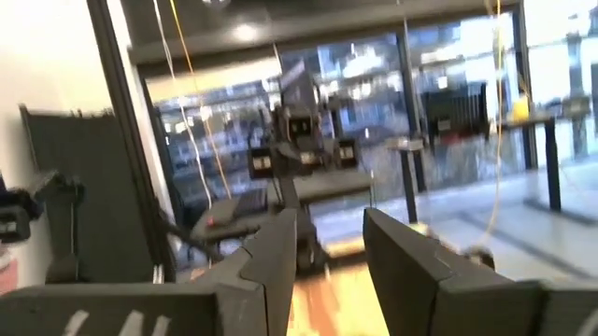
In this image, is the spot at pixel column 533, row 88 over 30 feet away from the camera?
no

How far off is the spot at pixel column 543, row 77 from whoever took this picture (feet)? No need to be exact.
12

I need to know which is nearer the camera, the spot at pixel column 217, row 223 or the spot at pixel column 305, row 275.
spot at pixel column 305, row 275

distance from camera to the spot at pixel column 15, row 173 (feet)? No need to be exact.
8

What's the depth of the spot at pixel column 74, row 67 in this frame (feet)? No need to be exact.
11

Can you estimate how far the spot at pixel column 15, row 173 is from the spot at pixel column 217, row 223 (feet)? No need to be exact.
8

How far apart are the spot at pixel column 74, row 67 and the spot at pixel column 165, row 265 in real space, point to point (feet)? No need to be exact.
12

